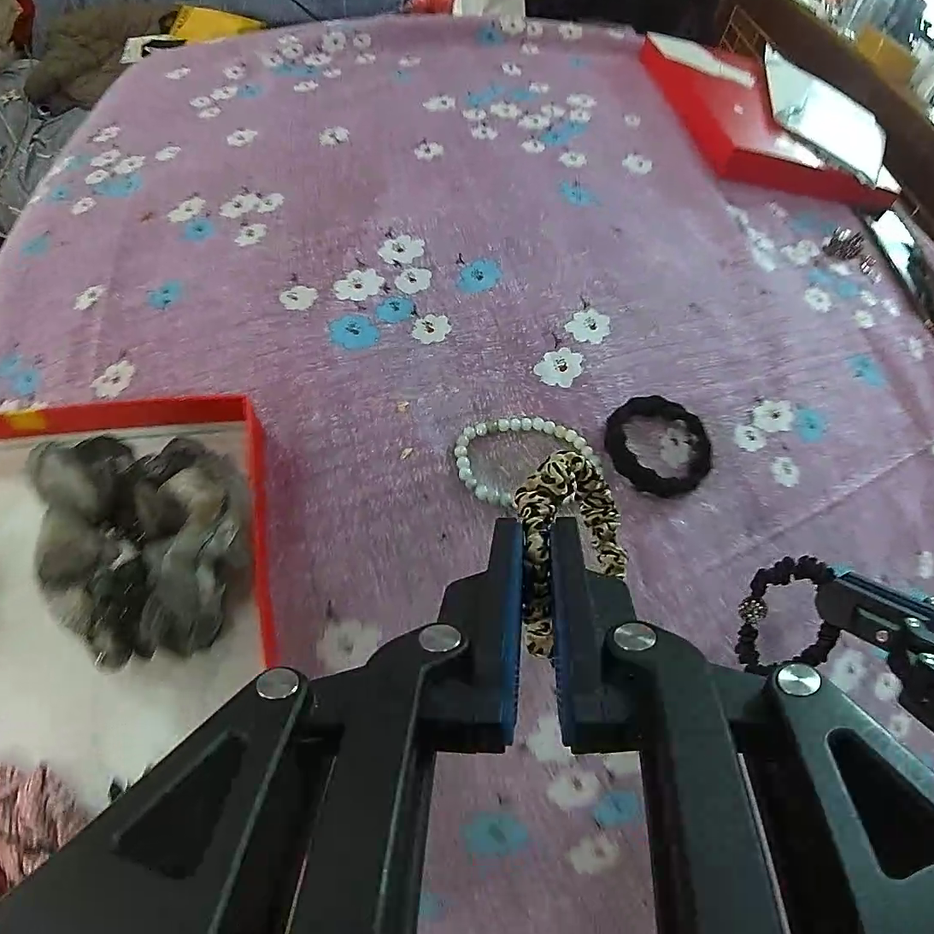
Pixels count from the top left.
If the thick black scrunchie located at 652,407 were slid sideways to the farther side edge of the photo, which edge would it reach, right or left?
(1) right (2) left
(2)
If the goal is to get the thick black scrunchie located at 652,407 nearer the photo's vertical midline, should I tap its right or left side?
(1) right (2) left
(1)
